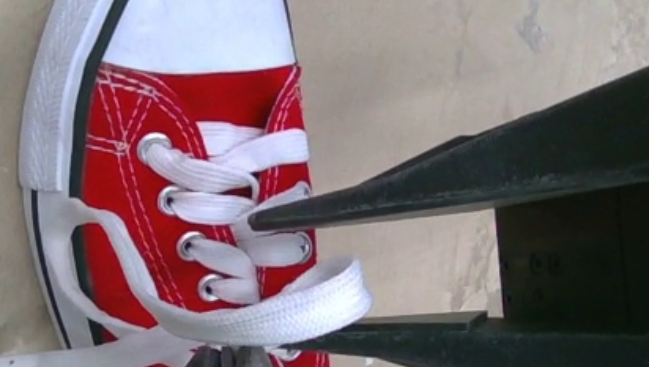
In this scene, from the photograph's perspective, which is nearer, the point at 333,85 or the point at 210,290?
the point at 210,290

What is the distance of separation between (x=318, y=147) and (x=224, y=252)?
3.85 inches

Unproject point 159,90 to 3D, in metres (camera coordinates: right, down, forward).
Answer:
(-0.045, -0.025, 0.182)

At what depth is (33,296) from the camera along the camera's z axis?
19.7 cm

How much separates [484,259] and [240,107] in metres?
0.24

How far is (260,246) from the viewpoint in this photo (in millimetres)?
206

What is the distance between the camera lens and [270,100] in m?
0.21

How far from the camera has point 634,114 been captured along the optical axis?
140 mm

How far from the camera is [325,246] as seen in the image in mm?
297

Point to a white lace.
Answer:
(271, 318)

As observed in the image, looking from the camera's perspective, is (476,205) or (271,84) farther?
(271,84)

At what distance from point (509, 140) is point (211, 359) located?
8.1cm

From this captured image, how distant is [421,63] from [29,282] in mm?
219

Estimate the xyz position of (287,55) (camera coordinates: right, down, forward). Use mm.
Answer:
(-12, -39, 211)

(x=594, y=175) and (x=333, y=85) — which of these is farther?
(x=333, y=85)

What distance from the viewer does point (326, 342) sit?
0.17 m

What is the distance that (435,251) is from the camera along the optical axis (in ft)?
1.19

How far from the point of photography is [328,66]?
11.53 inches
